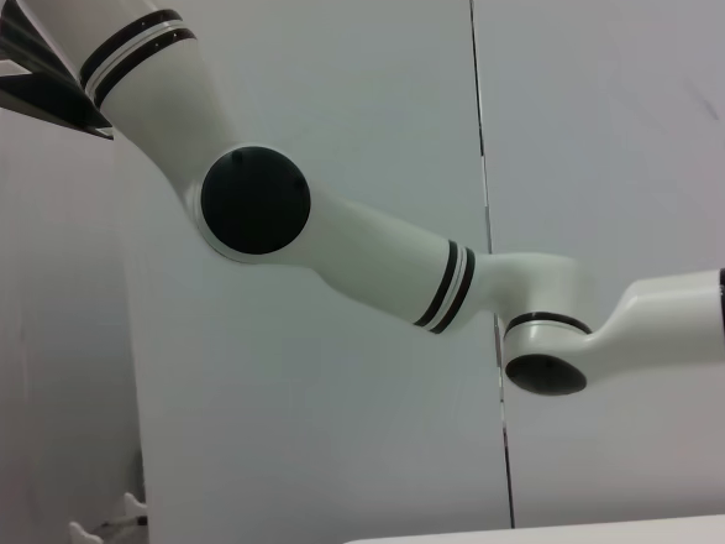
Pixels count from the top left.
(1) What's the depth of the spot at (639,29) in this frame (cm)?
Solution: 78.7
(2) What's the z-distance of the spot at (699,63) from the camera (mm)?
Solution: 781
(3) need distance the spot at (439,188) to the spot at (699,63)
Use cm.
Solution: 29.5
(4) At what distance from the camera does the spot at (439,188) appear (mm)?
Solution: 804
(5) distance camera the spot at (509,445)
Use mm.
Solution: 796
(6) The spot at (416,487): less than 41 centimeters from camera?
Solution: no
